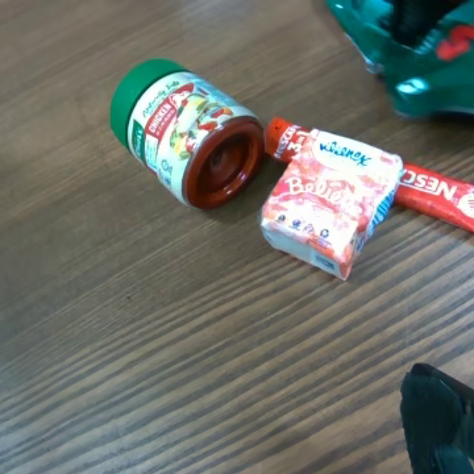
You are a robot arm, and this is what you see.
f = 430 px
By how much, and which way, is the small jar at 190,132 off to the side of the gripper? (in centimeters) 0.3 cm to the right.
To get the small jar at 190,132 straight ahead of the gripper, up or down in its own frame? Up.
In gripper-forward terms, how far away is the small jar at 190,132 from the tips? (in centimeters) Approximately 16.0 cm.
